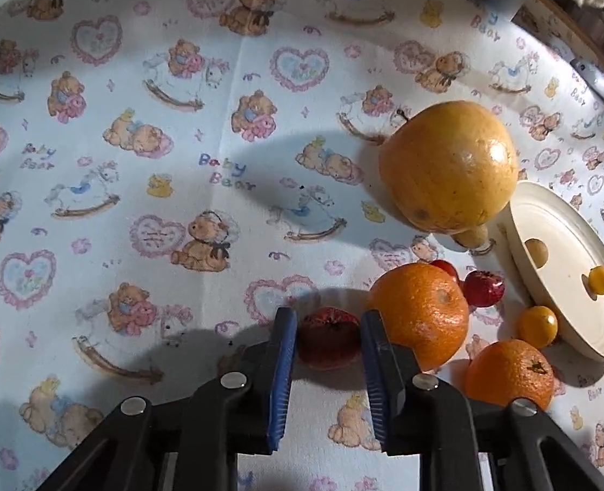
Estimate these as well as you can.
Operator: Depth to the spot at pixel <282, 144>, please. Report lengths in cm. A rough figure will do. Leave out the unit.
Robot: 22
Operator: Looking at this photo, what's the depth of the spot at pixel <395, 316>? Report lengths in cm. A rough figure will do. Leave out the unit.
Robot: 12
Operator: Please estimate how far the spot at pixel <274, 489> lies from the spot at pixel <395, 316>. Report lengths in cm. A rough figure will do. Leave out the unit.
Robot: 8
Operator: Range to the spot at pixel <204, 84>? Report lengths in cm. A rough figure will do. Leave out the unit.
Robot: 18
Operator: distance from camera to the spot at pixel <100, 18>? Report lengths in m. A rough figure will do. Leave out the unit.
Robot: 0.13
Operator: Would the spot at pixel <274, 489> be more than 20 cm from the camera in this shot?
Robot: Nope
